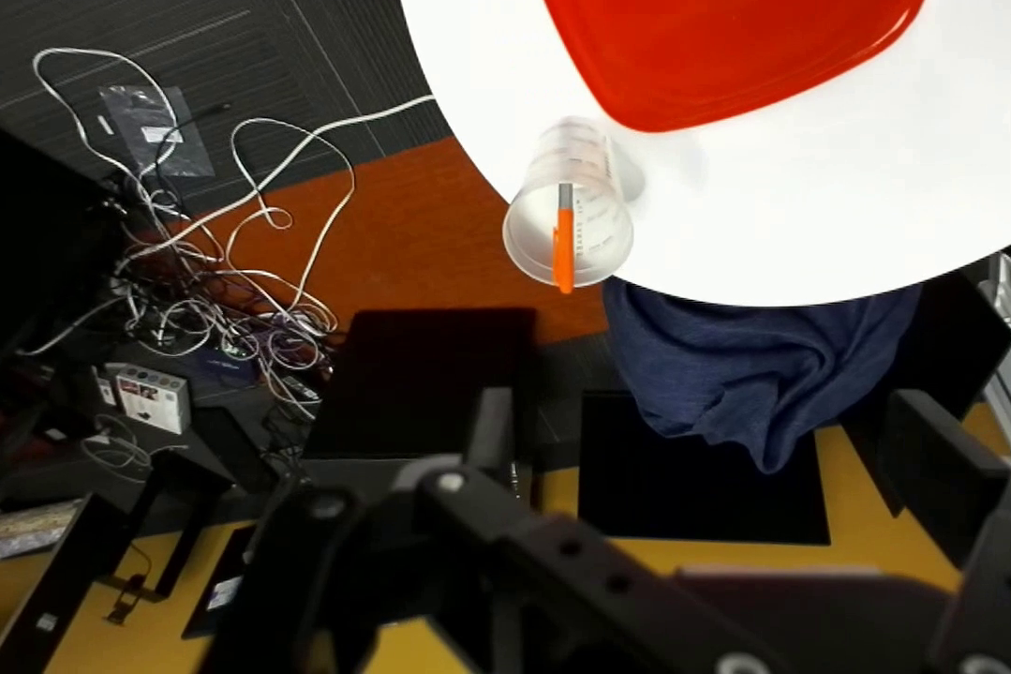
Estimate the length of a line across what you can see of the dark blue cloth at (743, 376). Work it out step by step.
Physical size ≈ 34.7 cm
Endpoints: (622, 373), (877, 380)
Size in pixels = √((877 − 622)² + (380 − 373)²) = 255 px
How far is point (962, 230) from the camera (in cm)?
62.0
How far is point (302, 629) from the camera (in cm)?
8.3
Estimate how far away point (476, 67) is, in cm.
53.3
